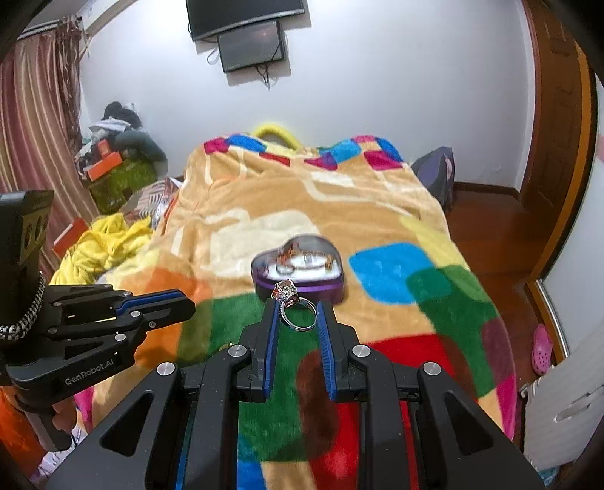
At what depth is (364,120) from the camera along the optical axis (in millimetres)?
1296

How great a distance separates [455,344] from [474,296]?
0.086m

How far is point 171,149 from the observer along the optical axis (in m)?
1.559

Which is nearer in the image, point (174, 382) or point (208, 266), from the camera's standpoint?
point (174, 382)

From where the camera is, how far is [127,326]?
0.340 feet

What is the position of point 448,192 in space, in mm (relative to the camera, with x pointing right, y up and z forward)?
(963, 355, 1196)

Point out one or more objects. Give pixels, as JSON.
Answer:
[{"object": "pink shoe", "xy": [541, 349]}]

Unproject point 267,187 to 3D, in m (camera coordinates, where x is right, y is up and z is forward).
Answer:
(-0.053, 0.121, 0.442)

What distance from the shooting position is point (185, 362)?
19.4 centimetres

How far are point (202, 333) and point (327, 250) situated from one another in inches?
6.76

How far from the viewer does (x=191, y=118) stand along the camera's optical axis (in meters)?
1.385

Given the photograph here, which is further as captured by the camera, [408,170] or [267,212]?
[408,170]

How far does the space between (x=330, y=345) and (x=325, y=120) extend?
1.538 meters

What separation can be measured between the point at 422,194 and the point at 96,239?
38.45 inches

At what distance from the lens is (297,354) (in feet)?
0.644

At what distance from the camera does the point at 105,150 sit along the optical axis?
1.115 meters

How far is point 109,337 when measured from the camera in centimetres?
9.0

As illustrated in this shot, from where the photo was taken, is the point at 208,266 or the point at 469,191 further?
the point at 469,191
